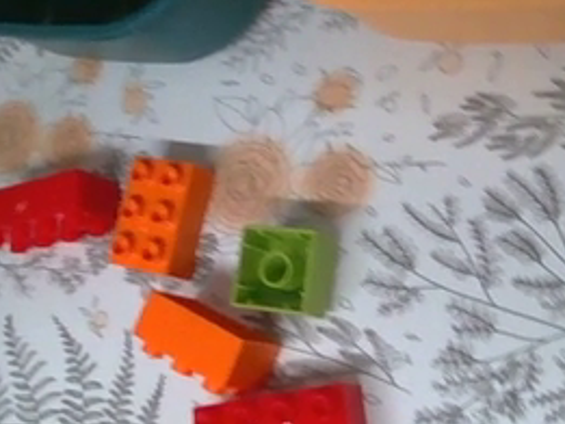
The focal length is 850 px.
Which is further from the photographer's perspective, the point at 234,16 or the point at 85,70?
the point at 85,70

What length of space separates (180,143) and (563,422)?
19.7cm

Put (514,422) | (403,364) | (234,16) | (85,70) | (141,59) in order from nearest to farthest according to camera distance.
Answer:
(514,422) → (403,364) → (234,16) → (141,59) → (85,70)

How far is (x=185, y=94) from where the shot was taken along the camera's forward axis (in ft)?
1.260

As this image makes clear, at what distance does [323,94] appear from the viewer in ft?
1.150

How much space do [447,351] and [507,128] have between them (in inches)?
3.32

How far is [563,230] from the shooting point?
295 mm

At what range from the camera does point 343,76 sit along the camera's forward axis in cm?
34.8

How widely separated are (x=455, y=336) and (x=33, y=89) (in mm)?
251

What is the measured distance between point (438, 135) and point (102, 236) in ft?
0.531

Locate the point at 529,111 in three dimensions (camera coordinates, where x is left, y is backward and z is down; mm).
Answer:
(-90, -309, -37)

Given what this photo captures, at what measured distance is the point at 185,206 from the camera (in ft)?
1.150

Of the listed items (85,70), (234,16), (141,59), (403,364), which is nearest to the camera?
(403,364)

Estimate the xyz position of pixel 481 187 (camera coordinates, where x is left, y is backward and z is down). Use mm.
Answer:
(-73, -311, -9)

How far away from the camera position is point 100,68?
0.412 metres

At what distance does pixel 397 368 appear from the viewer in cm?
31.2

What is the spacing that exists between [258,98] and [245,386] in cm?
12.2

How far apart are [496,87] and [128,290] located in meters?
0.180

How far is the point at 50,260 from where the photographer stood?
0.400m

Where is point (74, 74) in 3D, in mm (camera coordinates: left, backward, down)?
(104, -419, -69)

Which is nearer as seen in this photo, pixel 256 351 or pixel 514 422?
pixel 514 422

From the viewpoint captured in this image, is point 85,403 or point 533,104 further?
point 85,403

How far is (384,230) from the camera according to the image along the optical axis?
326 millimetres
